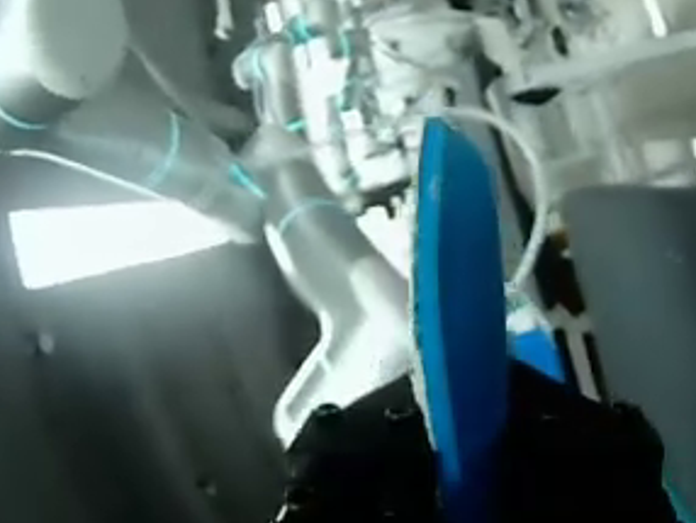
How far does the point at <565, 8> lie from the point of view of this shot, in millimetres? 2186
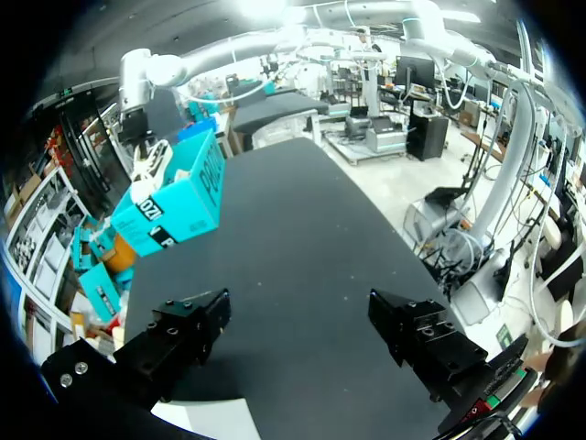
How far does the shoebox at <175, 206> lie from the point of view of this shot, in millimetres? 372
